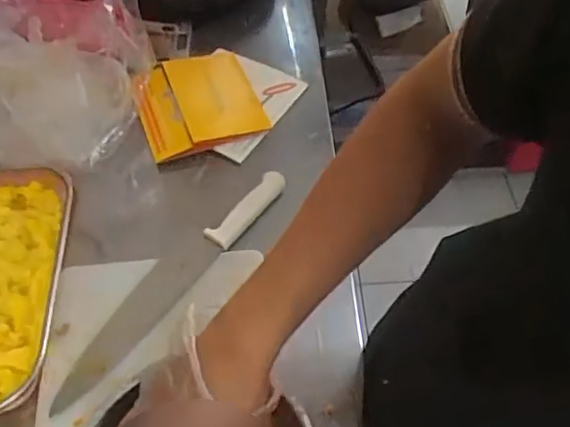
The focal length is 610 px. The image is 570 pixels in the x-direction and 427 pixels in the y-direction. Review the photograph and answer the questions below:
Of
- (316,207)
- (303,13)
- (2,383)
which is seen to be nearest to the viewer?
(316,207)

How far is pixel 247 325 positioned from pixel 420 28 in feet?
5.00

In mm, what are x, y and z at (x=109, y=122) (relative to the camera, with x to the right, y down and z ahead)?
(-218, -114, 761)

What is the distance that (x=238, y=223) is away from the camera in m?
0.70

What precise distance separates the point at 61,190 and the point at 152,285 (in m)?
0.16

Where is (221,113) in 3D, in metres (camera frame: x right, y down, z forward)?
(-0.083, -0.133, 0.803)

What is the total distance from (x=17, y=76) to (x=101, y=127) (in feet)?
0.38

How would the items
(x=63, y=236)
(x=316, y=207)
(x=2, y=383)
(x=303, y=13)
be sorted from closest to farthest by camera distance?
(x=316, y=207) → (x=2, y=383) → (x=63, y=236) → (x=303, y=13)

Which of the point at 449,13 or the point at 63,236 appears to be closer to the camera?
the point at 63,236

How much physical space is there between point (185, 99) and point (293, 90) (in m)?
0.15

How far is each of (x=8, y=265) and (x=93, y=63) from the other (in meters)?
0.26

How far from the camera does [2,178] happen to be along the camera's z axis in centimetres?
70.0

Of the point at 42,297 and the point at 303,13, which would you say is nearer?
the point at 42,297

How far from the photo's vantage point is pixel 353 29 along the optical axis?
167.0 centimetres

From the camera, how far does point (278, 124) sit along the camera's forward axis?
811 millimetres

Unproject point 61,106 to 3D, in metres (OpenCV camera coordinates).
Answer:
(-0.255, -0.123, 0.699)

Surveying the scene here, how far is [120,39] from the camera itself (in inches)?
30.13

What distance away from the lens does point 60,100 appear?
69.5cm

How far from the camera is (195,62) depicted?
2.780ft

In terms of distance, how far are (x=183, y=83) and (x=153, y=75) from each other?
0.04 m

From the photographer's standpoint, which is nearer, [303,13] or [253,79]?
[253,79]

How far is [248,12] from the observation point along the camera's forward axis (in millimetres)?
976

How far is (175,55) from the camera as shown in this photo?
2.877ft
